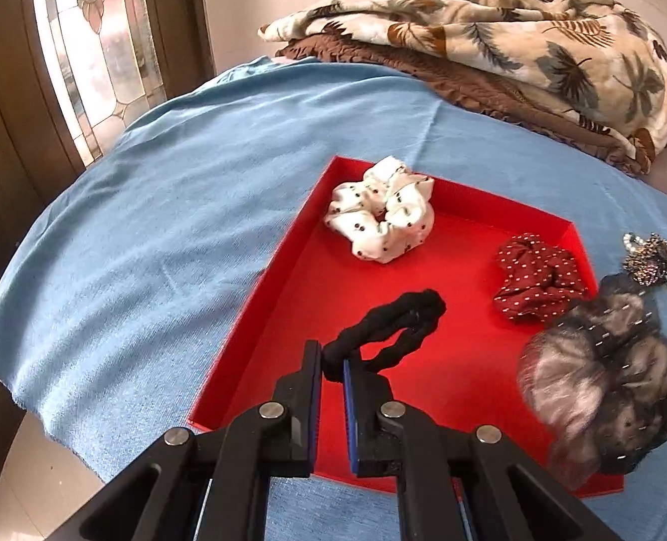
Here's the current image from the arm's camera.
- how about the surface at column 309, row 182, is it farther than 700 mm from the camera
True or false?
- False
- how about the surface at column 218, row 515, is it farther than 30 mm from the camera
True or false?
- True
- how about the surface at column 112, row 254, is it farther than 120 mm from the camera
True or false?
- True
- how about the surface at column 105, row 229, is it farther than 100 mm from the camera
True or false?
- True
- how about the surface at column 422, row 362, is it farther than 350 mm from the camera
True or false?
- False
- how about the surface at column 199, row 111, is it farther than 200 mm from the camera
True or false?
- True
